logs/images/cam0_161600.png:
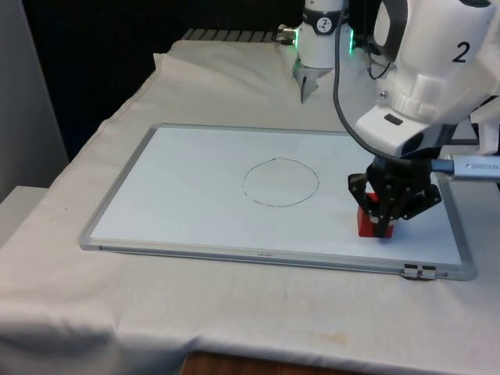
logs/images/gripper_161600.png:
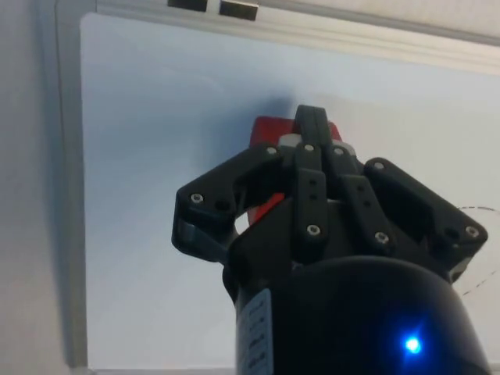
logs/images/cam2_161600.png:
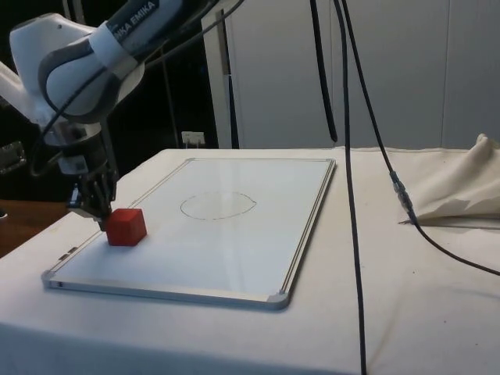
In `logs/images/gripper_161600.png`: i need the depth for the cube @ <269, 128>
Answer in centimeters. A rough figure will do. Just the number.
27
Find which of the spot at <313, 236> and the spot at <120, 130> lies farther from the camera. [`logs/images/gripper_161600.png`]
spot at <120, 130>
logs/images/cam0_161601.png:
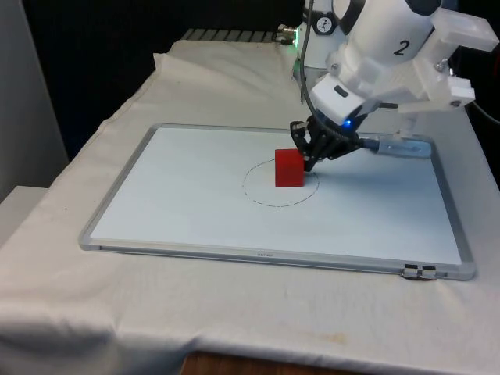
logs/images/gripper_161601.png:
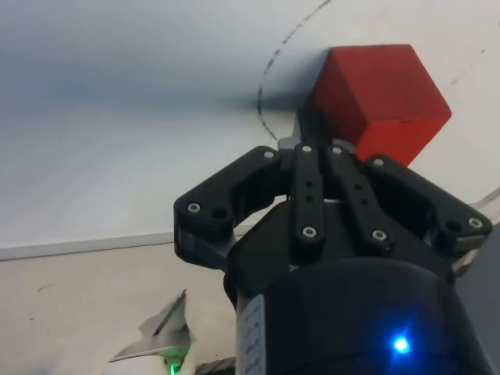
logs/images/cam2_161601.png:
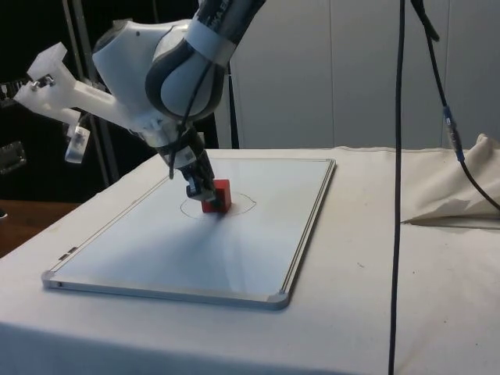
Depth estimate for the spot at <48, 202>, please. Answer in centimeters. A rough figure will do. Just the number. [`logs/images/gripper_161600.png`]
32
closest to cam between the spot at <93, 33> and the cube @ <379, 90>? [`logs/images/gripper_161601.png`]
spot at <93, 33>
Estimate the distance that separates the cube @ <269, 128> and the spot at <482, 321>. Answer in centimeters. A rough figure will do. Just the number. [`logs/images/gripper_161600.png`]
36
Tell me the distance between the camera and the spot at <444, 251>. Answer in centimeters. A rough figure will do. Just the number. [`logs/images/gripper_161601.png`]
16
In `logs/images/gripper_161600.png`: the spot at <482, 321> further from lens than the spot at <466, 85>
Yes.
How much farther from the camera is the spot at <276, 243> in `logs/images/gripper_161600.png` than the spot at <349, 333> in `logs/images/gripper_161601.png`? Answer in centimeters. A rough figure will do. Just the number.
4
